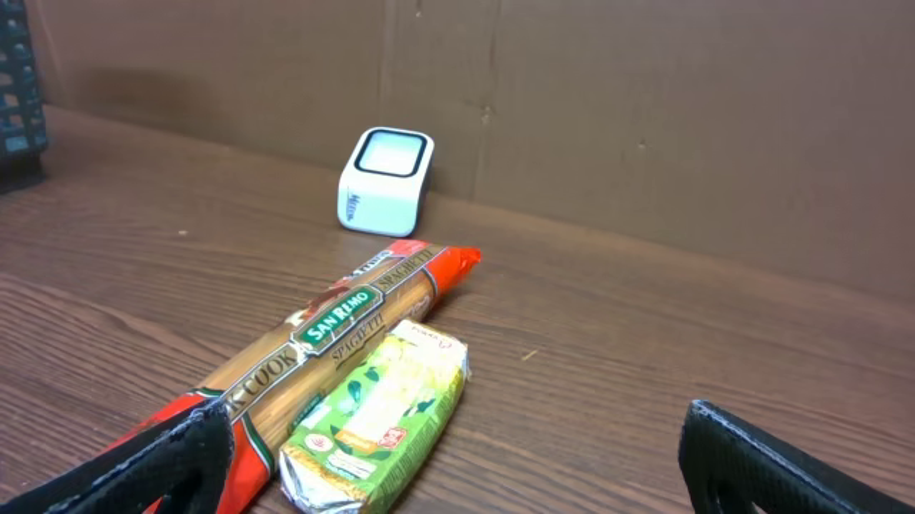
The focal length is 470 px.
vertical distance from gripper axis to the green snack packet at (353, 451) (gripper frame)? I'd say 4.9 inches down.
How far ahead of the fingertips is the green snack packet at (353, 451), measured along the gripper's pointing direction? About 4.2 inches.
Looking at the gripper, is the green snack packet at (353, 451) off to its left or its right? Pretty sure it's left.
